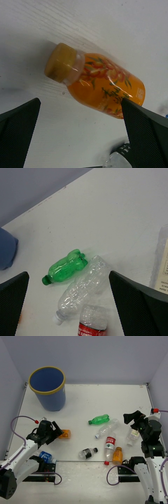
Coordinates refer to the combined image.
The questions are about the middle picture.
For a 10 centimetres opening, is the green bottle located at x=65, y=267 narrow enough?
Yes.
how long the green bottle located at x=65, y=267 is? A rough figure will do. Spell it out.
Sixteen centimetres.
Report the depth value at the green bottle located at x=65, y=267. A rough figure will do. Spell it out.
Thirty-nine centimetres.
